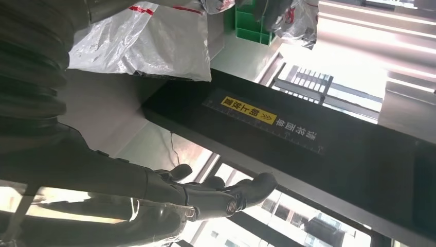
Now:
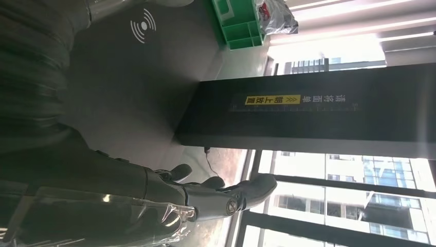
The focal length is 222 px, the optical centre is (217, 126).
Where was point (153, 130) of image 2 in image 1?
[117, 97]
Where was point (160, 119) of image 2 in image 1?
[129, 87]
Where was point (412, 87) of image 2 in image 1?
[379, 151]
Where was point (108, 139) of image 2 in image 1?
[58, 93]
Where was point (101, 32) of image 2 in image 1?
out of view
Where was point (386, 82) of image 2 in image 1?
[360, 136]
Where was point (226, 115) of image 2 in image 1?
[198, 107]
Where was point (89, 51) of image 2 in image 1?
out of view
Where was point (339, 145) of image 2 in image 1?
[289, 181]
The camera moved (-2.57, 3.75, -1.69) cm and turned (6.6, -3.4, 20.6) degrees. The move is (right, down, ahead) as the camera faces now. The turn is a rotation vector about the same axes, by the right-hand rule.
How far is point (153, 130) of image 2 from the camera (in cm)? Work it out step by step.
Match in image 1: (117, 97)
Lens distortion: small
With the camera's turn undone = (117, 97) rotated by (-6.6, 3.4, -20.6) degrees = (133, 156)
Shift in y = 156 - 130 = 26 px
Pixels from centre = 156 - 126 = 30 px
Depth = (focal length * move down - pixels from centre * move ahead) / shift = (222 * 3.75 - 30 * (-1.69)) / 26 = (832.5 - (-50.7)) / 26 = 883.2 / 26 = 34.0 cm
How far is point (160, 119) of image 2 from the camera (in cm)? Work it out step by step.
Match in image 1: (129, 87)
Lens distortion: small
With the camera's turn undone = (129, 87) rotated by (-6.6, 3.4, -20.6) degrees = (141, 143)
Shift in y = 143 - 119 = 24 px
Pixels from centre = 143 - 126 = 17 px
Depth = (focal length * move down - pixels from centre * move ahead) / shift = (222 * 3.75 - 17 * (-1.69)) / 24 = (832.5 - (-28.73)) / 24 = 861.23 / 24 = 35.9 cm
